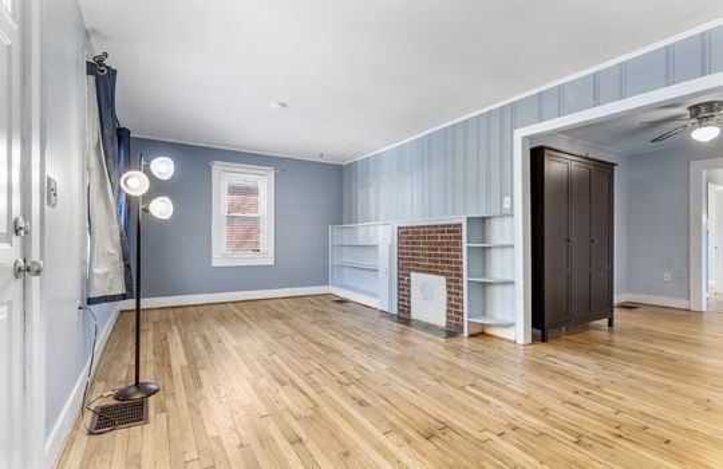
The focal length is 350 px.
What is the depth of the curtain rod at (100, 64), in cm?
259.2
